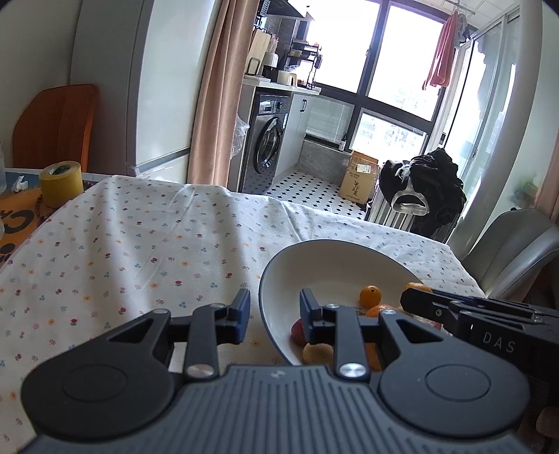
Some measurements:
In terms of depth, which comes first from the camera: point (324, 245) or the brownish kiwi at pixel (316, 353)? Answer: The brownish kiwi at pixel (316, 353)
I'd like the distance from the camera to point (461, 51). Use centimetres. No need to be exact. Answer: 129 centimetres
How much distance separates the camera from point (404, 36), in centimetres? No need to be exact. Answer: 179 centimetres
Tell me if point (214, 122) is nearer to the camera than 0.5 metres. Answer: No
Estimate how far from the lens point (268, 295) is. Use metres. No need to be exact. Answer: 0.23 metres
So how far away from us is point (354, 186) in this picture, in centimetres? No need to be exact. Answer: 237 centimetres
